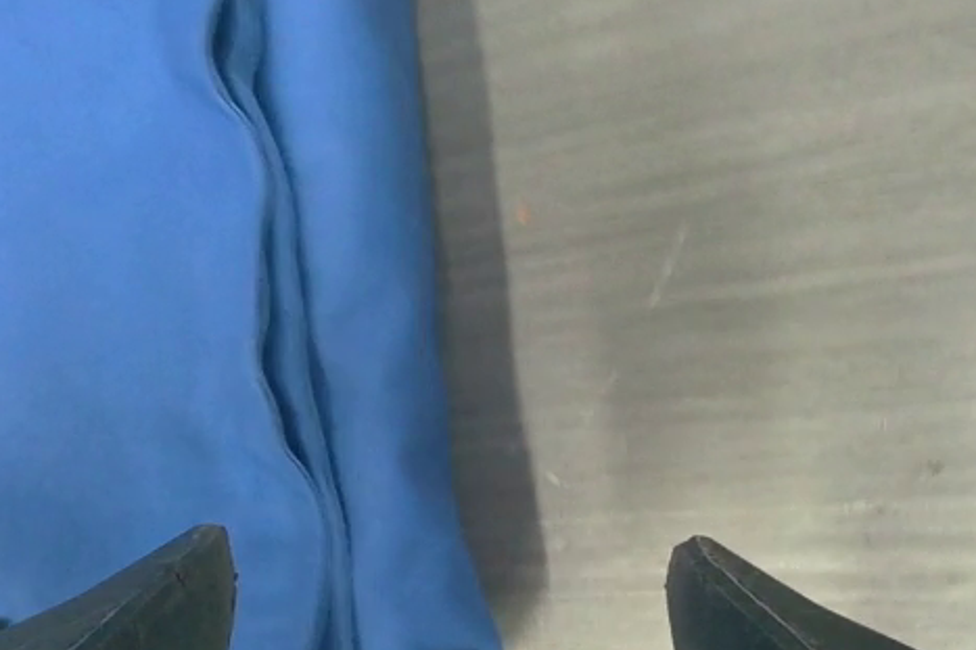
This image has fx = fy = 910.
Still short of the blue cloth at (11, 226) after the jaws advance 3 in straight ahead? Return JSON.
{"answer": true}
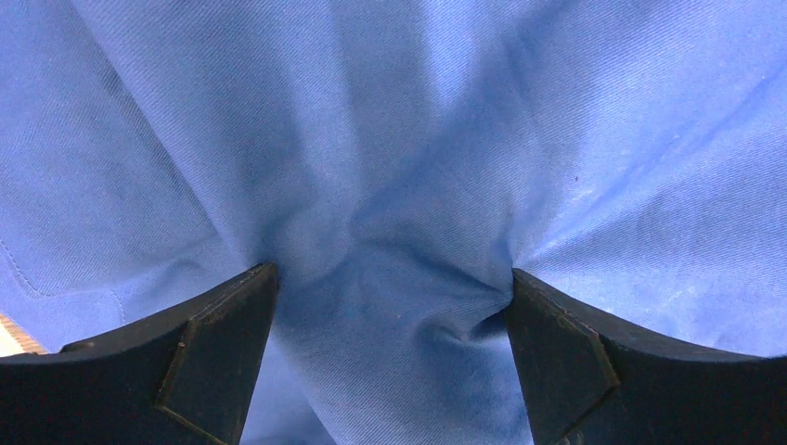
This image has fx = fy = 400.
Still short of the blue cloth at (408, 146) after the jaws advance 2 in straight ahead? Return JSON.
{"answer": false}
